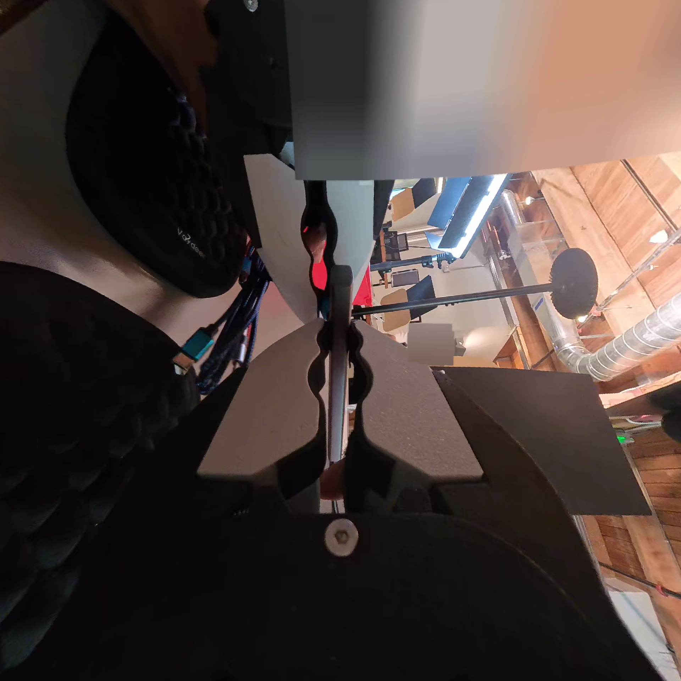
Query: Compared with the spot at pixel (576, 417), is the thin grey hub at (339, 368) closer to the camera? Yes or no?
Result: yes
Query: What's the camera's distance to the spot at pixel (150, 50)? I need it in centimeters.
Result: 15.5 cm
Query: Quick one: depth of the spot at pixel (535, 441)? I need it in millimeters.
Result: 580 mm
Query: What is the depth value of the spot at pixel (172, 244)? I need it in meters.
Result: 0.162 m
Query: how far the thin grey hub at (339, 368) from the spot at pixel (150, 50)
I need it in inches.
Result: 7.9 in
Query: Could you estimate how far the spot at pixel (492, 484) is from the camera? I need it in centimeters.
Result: 6.2 cm
